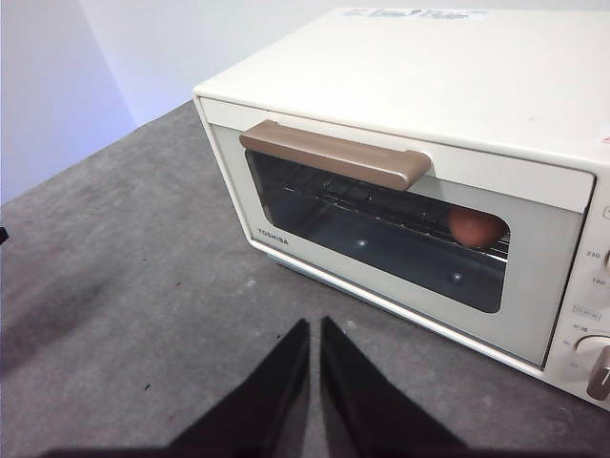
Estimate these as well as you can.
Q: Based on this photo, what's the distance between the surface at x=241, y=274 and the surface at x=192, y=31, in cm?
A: 69.2 cm
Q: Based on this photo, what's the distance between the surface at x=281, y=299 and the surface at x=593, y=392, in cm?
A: 26.6 cm
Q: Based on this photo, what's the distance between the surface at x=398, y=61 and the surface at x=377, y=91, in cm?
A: 4.9 cm
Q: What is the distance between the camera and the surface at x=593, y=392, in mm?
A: 246 mm
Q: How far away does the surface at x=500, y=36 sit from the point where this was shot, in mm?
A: 317 mm
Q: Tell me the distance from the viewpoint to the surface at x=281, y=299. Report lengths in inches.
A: 16.9 in
